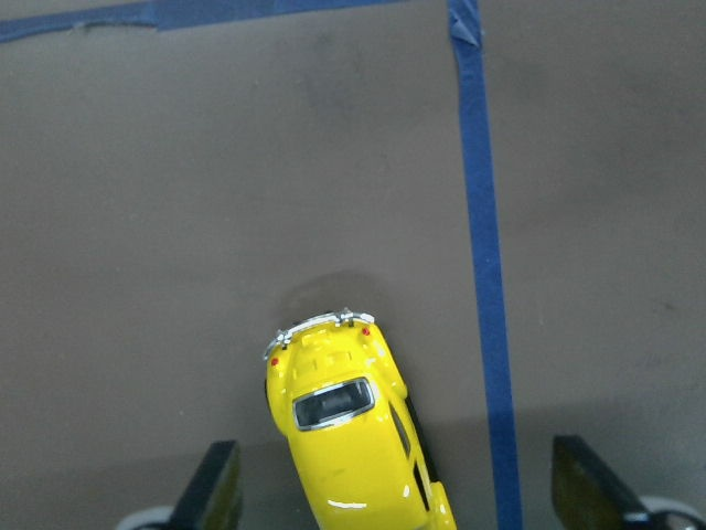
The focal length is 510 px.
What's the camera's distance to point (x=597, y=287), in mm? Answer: about 188 mm
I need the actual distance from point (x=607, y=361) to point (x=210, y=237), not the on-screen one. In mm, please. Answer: about 155 mm
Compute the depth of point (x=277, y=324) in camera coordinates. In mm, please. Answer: about 191 mm
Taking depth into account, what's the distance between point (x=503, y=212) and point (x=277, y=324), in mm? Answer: about 92 mm
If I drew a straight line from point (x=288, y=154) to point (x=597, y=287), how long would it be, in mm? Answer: about 123 mm
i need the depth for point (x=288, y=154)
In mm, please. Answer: about 180 mm
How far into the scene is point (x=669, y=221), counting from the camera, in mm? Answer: about 184 mm
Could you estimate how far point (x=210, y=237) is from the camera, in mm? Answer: about 184 mm
